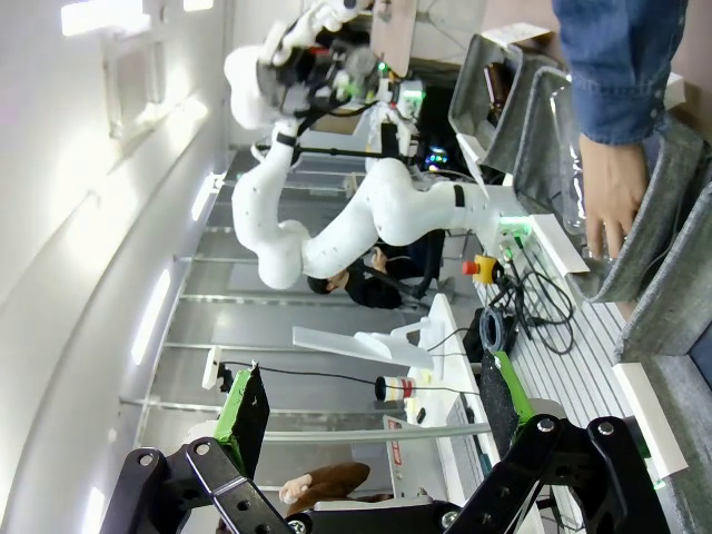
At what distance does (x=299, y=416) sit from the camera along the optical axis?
2.84 meters

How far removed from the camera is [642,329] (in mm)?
341

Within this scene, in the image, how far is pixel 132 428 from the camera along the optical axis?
2.36 meters

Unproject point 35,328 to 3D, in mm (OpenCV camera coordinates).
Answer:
(-1536, 256, 1512)

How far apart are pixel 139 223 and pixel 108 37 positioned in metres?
1.41

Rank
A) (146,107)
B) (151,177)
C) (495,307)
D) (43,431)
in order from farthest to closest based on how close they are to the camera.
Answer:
(151,177)
(146,107)
(43,431)
(495,307)

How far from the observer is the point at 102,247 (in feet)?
7.21

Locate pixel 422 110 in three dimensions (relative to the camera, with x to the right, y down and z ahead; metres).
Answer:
(0.309, -0.765, 1.775)

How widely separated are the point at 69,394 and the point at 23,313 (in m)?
0.60

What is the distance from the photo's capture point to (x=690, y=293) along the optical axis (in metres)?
0.31

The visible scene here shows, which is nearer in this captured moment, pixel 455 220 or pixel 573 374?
pixel 573 374

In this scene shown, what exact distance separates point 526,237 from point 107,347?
8.229ft

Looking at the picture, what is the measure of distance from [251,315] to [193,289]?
2.035 feet

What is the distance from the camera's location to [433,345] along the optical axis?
3.923 feet

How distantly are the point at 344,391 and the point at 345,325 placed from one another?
673 mm

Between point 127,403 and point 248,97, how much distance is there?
2475 millimetres

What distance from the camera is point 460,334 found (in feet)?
3.70

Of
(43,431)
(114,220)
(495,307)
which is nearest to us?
(495,307)

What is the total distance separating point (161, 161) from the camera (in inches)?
120.89

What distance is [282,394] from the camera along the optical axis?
9.654 feet

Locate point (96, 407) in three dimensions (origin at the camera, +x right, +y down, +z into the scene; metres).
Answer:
(-1.596, 0.815, 2.063)

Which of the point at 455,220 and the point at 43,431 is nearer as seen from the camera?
the point at 455,220

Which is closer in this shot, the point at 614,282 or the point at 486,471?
the point at 614,282
